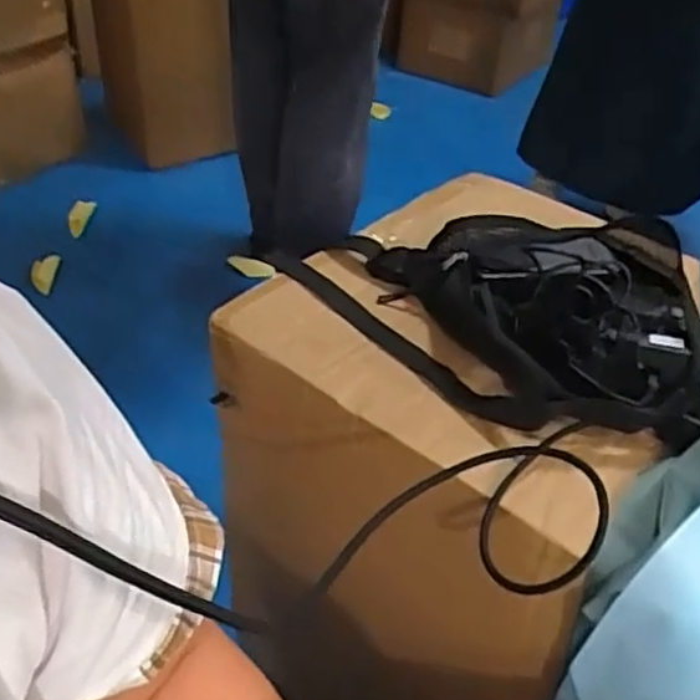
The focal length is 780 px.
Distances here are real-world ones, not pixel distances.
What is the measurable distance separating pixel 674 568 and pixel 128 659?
13.25 inches

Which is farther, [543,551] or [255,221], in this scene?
[255,221]

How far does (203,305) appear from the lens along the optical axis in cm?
178.9

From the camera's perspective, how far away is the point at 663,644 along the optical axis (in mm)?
457

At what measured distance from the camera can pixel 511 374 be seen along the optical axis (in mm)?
591

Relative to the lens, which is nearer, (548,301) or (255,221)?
(548,301)

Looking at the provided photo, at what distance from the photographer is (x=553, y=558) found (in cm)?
50.1

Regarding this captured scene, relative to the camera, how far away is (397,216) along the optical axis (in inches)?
31.55

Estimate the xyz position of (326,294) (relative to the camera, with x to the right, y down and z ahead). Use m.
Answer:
(-0.021, -0.049, 0.690)

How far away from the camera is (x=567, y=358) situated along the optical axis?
59.2cm

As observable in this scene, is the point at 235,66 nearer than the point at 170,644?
No

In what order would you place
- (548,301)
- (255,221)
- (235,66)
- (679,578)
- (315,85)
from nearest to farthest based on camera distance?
(679,578)
(548,301)
(315,85)
(235,66)
(255,221)

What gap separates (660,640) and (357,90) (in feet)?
3.443

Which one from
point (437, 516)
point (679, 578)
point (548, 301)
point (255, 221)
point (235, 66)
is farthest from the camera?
point (255, 221)

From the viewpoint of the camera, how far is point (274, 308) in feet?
2.171

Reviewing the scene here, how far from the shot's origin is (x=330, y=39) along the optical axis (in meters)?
1.255

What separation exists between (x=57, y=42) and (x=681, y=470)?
1.611 metres

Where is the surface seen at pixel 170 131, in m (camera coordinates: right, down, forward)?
(-0.411, -0.503, 1.805)

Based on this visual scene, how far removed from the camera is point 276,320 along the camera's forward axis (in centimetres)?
65.1

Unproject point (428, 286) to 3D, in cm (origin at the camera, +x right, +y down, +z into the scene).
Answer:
(6.9, -5.6, 68.6)

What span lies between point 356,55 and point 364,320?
2.345 ft

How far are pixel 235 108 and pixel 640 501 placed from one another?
51.38 inches

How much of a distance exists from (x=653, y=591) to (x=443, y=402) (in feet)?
0.663
